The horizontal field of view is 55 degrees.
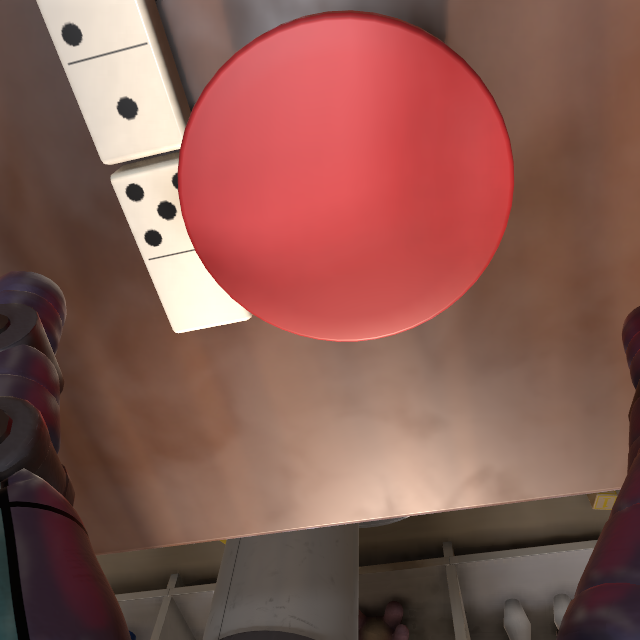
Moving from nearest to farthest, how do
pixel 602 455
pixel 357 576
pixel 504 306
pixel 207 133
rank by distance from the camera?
pixel 207 133, pixel 504 306, pixel 602 455, pixel 357 576

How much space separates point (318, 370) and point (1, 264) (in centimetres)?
10.7

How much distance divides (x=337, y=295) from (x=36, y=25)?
11.0 cm

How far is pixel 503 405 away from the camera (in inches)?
8.21

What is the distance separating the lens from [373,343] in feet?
0.654

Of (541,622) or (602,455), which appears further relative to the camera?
(541,622)

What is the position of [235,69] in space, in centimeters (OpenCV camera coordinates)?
(-1.5, -4.3, 10.6)

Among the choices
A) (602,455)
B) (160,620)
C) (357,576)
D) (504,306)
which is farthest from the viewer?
(160,620)

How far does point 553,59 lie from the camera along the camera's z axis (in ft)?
0.508

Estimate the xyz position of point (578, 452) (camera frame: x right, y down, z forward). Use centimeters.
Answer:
(9.2, 4.7, 21.6)

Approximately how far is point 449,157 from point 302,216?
2.9 centimetres

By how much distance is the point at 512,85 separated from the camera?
0.158 metres

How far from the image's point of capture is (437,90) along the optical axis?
0.106 metres

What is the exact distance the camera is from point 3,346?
79mm

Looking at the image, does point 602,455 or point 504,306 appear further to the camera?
point 602,455

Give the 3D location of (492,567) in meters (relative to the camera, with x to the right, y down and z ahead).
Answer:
(0.349, 0.501, 1.238)

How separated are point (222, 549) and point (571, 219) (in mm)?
1323

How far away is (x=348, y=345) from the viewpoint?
0.658ft

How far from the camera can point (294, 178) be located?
115 mm

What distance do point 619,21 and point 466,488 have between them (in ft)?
0.519

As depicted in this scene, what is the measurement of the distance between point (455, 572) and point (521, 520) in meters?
0.172

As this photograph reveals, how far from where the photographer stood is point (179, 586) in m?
1.389

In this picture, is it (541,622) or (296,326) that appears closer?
(296,326)
